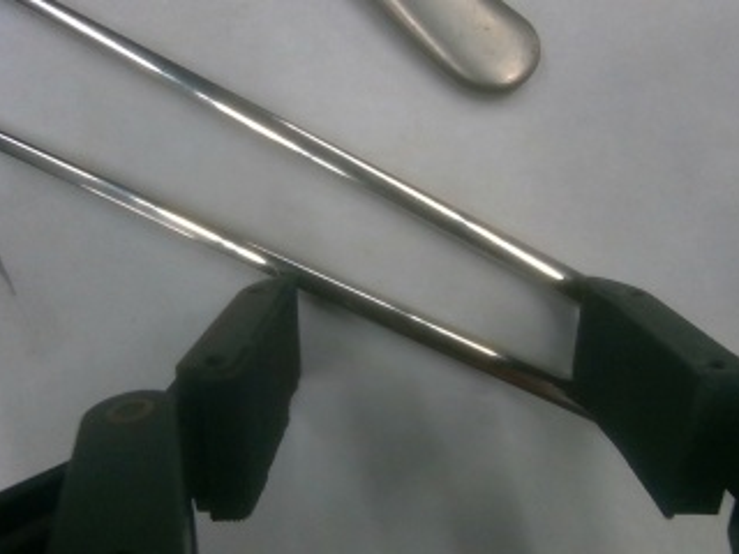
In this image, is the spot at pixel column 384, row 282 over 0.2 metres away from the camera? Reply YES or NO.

NO.

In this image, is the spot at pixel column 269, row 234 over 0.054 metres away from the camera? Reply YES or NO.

YES.

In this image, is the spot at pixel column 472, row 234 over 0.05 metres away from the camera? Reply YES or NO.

YES.

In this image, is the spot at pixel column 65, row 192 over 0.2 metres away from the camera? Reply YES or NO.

NO.

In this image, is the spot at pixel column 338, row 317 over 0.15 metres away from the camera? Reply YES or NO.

NO.

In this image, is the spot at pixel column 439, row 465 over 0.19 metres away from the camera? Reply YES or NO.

NO.

